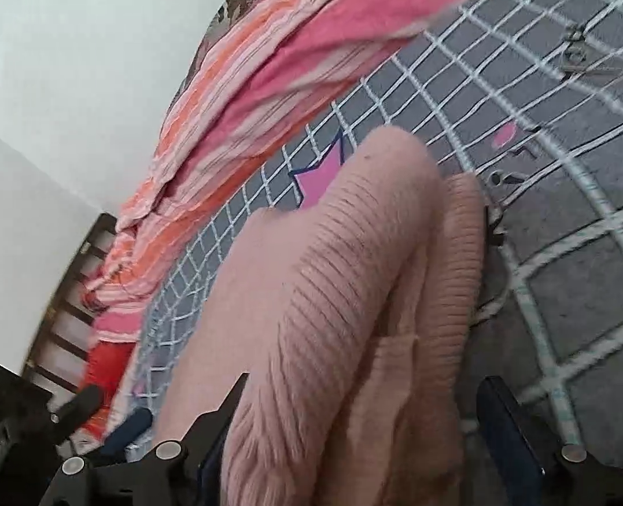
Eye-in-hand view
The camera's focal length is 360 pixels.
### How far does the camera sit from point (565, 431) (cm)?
About 6.6 cm.

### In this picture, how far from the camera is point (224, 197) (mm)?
About 588 mm.

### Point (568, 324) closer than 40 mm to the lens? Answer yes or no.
No.

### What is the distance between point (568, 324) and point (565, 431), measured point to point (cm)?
About 3.2 cm.

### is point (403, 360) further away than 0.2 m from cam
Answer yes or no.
No.

